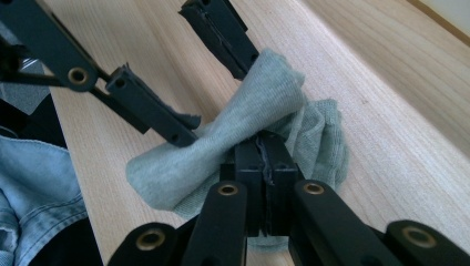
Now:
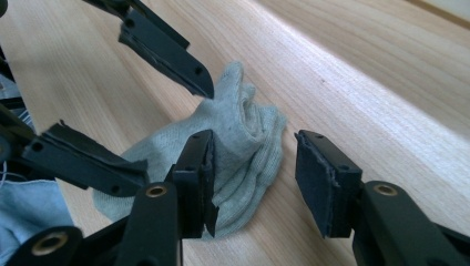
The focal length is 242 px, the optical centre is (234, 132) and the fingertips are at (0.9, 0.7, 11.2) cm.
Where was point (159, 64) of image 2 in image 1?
[221, 45]
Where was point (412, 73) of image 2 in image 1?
[455, 111]
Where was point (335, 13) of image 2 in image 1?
[387, 36]
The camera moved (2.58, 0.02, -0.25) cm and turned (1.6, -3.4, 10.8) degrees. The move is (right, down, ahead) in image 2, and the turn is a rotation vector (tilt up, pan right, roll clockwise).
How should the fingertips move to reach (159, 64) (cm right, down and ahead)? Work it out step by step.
Same point in image 1: (221, 45)
Lens distortion: small
Corrected for the turn = (221, 45) rotated by (-1.6, 3.4, -10.8) degrees = (220, 55)
Shift in x = 220 - 159 = 61 px
Pixels from centre = 220 - 234 = -14 px
Depth = (focal length * move right - pixels from centre * move ahead) / shift = (242 * 2.58 - (-14) * (-0.25)) / 61 = (624.36 - 3.5) / 61 = 620.86 / 61 = 10.2 cm
Right of the camera = (x - centre x) * depth / focal length = (159 - 234) * 10.2 / 242 = -3.2 cm
Down from the camera = (y - centre y) * depth / focal length = (64 - 132) * 10.2 / 242 = -2.9 cm
Offset = (right, down, depth) - fingertips = (-3.2, -2.9, 10.2) - (0.9, 0.7, 11.2) = (-4.1, -3.6, -1.0) cm
Between the fingers? no
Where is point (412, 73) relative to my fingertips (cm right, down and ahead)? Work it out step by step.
Same point in image 1: (455, 111)
Lens distortion: small
Corrected for the turn = (455, 111) rotated by (-1.6, 3.4, -10.8) degrees = (474, 72)
Shift in x = 474 - 412 = 62 px
Pixels from centre = 474 - 234 = 240 px
Depth = (focal length * move right - pixels from centre * move ahead) / shift = (242 * 2.58 - 240 * (-0.25)) / 62 = (624.36 - (-60)) / 62 = 684.36 / 62 = 11.0 cm
Right of the camera = (x - centre x) * depth / focal length = (412 - 234) * 11.0 / 242 = 8.1 cm
Down from the camera = (y - centre y) * depth / focal length = (73 - 132) * 11.0 / 242 = -2.7 cm
Offset = (right, down, depth) - fingertips = (8.1, -2.7, 11.0) - (0.9, 0.7, 11.2) = (7.2, -3.4, -0.2) cm
Between the fingers? no
